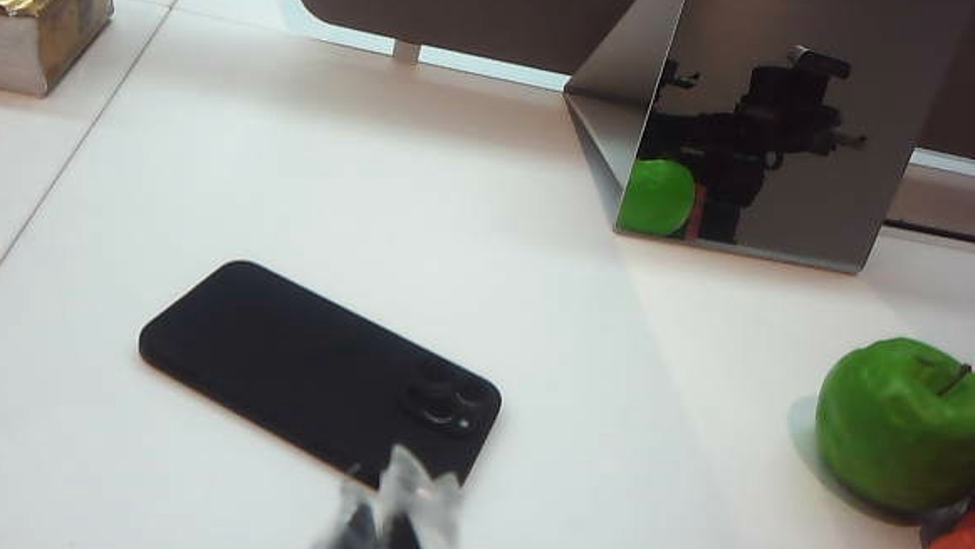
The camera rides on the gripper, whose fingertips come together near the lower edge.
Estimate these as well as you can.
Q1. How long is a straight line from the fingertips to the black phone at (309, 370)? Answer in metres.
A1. 0.269 m

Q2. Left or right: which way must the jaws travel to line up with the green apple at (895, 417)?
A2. right

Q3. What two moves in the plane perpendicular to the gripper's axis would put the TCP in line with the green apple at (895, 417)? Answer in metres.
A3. right: 0.212 m; down: 0.166 m

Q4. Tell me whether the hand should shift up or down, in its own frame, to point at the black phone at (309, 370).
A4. down

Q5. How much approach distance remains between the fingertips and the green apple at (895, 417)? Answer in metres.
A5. 0.206 m

